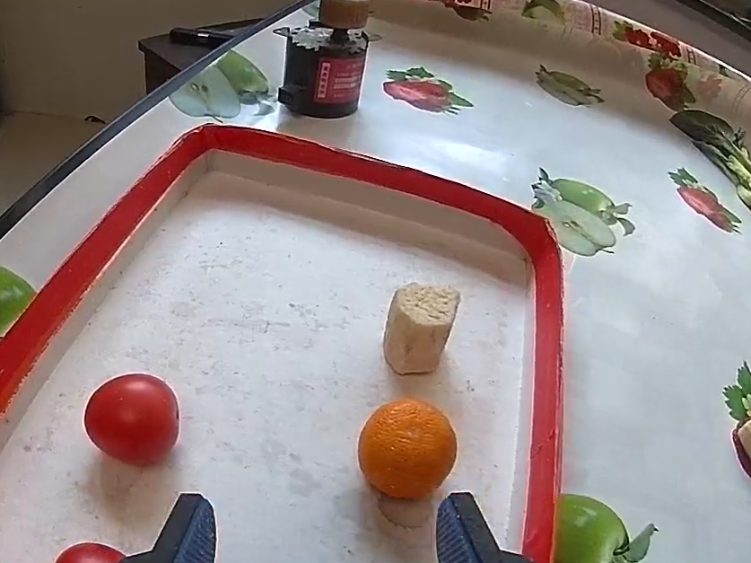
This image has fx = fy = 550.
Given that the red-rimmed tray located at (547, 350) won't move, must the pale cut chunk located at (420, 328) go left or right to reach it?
right
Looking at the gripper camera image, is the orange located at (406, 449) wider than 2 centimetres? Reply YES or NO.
YES
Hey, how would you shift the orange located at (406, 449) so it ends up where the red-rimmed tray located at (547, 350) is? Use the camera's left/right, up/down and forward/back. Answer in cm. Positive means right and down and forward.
7.1, -3.4, 4.9
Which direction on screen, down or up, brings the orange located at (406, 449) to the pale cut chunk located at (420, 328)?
up
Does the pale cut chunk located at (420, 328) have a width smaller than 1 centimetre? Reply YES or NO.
NO
